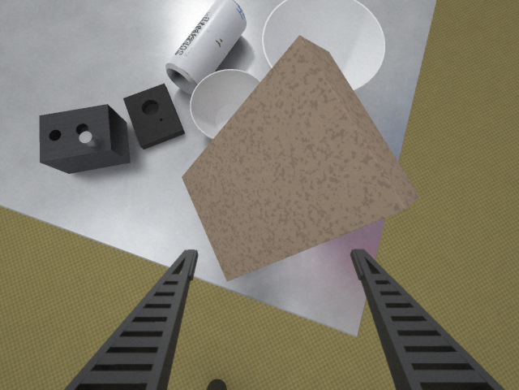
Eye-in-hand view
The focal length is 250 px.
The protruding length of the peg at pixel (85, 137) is 1.5 centimeters.
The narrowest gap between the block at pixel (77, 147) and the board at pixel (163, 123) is 0.9 centimeters.
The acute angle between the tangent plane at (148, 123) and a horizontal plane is 0°.
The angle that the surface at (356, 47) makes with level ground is 62°.
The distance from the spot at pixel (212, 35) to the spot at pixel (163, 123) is 13.5 centimeters.
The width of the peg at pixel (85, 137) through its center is 1.4 centimeters.
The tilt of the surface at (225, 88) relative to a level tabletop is 51°.
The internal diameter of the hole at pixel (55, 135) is 1.5 centimeters.
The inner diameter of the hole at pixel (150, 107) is 2.4 centimeters.
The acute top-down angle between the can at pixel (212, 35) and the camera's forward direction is 28°.
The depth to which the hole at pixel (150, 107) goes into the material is 1.0 centimeters.
